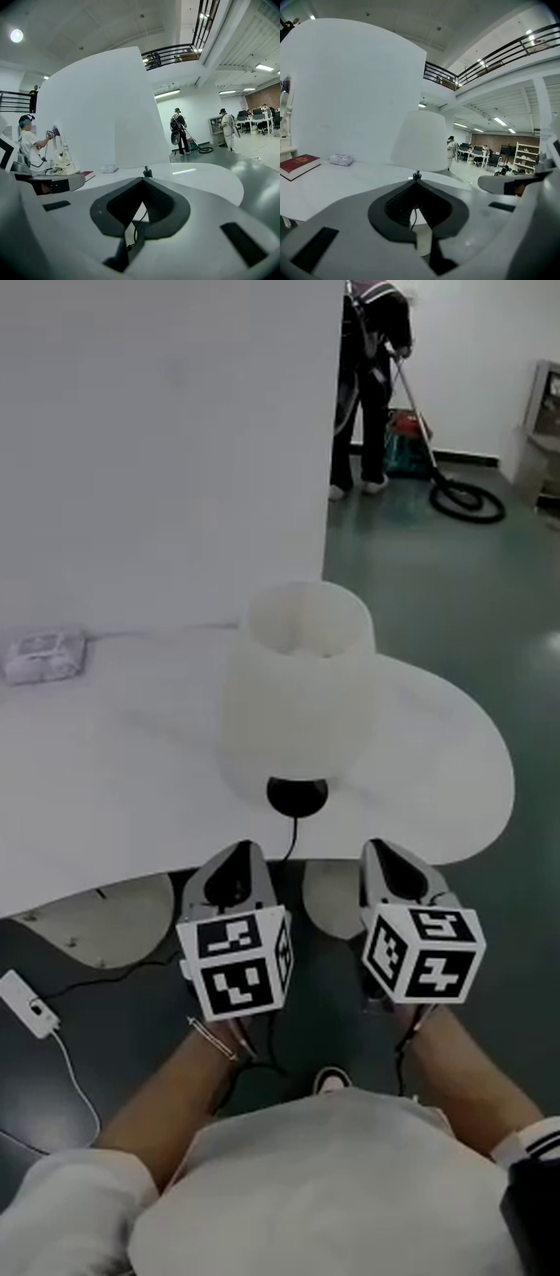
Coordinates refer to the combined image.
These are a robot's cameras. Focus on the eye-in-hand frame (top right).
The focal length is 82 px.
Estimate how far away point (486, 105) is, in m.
2.45
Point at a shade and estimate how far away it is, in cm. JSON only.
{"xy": [418, 141], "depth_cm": 23.6}
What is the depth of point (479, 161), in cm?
433.2
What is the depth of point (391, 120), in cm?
67.7
